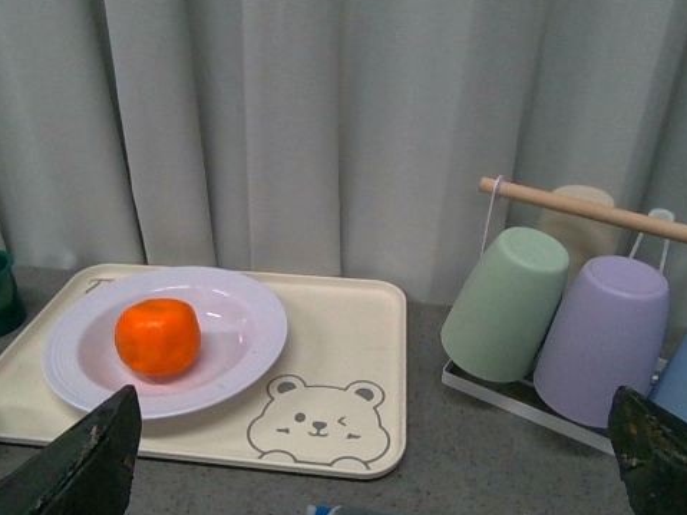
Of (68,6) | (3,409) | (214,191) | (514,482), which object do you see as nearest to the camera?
(514,482)

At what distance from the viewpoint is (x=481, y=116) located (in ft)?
1.773

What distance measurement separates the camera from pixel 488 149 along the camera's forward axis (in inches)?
21.94

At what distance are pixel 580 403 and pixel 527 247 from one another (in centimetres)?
11.7

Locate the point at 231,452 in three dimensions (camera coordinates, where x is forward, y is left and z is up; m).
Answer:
(0.442, 0.088, -0.154)

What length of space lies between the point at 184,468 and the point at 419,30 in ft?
1.369

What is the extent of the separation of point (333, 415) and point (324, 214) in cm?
22.5

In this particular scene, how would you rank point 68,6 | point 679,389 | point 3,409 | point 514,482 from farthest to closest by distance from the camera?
point 68,6 > point 3,409 > point 514,482 > point 679,389

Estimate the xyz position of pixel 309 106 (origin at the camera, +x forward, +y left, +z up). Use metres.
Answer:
(0.548, 0.033, 0.143)

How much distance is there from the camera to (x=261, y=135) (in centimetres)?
56.3

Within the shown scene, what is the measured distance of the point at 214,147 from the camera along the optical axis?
1.972ft

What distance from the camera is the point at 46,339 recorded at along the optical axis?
20.50 inches

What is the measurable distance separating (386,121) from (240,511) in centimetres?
37.1

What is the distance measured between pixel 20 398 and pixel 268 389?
22.2 centimetres

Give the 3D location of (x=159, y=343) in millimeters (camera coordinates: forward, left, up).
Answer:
(480, 157, -74)

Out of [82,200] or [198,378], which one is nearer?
[198,378]

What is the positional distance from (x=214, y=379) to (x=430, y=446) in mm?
200

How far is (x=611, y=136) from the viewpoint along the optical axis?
0.535 m

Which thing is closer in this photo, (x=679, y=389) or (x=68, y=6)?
(x=679, y=389)

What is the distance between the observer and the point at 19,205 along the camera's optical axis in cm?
66.4

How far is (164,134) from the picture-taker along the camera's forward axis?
0.564m

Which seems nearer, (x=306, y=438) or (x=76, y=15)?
(x=306, y=438)

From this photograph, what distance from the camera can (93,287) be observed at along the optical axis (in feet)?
2.116
